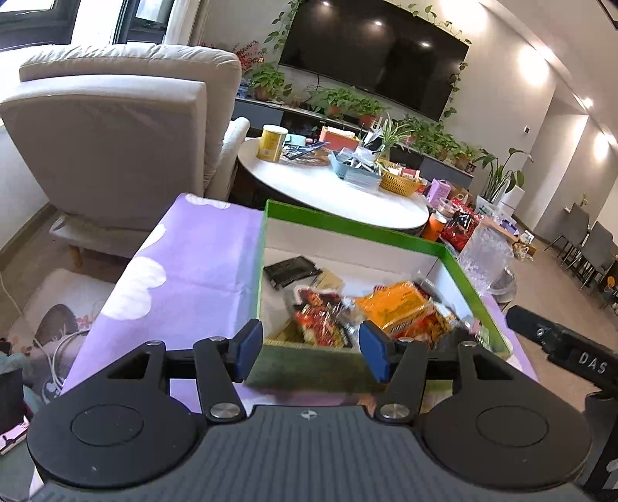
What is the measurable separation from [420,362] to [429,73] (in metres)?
2.89

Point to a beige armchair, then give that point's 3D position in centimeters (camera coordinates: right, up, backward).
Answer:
(116,146), at (-39.3, 23.0, -46.5)

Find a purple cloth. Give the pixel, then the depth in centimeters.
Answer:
(193, 270), 30.9 centimeters

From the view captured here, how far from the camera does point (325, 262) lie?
0.40 meters

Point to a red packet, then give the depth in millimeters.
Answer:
(320, 321), 265 millimeters

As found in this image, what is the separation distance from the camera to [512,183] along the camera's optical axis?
2462mm

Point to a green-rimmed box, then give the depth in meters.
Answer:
(347, 222), 0.373 meters

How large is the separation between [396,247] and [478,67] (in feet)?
9.80

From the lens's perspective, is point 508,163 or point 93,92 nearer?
point 93,92

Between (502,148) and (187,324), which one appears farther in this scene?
(502,148)

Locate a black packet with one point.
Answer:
(291, 270)

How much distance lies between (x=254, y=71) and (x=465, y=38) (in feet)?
6.75

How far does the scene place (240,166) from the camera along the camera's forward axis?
891 mm

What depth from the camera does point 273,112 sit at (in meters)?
2.13

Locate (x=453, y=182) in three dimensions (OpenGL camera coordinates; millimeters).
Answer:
(1493, 791, -2635)

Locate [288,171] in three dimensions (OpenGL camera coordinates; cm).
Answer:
(-6.4, 28.9, -92.7)

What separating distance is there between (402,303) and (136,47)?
67.8cm

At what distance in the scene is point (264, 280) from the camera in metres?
0.33

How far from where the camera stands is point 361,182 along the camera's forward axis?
3.178 ft

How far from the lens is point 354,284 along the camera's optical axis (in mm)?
380

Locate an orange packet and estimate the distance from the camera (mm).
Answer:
(401, 308), 277 mm

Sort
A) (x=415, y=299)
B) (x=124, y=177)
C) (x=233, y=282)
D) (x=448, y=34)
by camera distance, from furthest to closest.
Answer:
1. (x=448, y=34)
2. (x=124, y=177)
3. (x=233, y=282)
4. (x=415, y=299)

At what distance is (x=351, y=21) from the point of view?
1.81m
